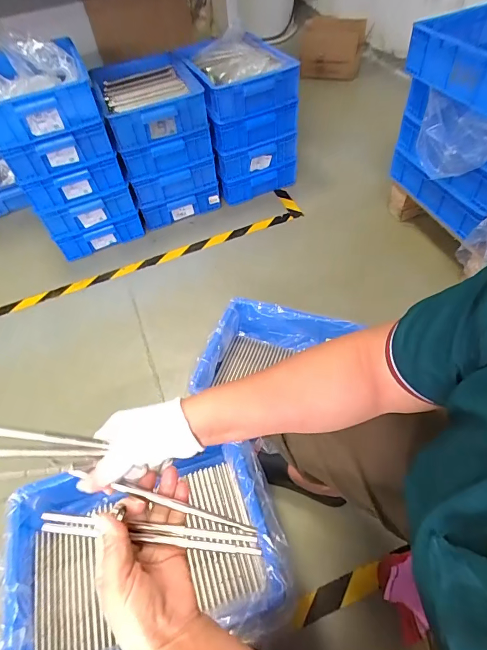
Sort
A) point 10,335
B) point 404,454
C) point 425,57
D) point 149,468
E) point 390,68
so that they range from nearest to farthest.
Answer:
1. point 149,468
2. point 404,454
3. point 425,57
4. point 10,335
5. point 390,68

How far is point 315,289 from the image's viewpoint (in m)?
1.237

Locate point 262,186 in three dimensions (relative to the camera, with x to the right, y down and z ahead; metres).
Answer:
(0.070, -0.506, 1.375)

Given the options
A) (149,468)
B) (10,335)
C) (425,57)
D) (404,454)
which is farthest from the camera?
(10,335)

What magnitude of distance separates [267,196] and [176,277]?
0.472 m

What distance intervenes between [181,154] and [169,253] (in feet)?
1.020

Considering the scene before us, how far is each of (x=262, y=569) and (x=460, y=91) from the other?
108.1cm

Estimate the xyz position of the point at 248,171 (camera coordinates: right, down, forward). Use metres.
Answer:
(0.018, -0.533, 1.312)

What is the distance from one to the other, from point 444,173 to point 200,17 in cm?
115.5

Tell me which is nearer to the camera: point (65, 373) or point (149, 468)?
point (149, 468)

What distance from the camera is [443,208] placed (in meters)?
1.051

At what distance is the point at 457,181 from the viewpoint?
0.951 m

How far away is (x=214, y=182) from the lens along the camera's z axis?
4.258 feet

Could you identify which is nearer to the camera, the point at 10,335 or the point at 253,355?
the point at 253,355

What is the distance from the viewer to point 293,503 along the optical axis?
0.811 metres

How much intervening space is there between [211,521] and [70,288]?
3.374ft

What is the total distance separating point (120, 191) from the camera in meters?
1.169

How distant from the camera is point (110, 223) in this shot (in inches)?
48.66

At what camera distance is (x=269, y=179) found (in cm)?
136.2

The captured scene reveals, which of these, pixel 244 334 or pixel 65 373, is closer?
pixel 65 373

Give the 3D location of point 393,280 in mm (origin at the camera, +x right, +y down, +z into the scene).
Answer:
(467, -139, 1176)

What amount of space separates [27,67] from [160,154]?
15.44 inches

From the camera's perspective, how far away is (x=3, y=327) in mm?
1143
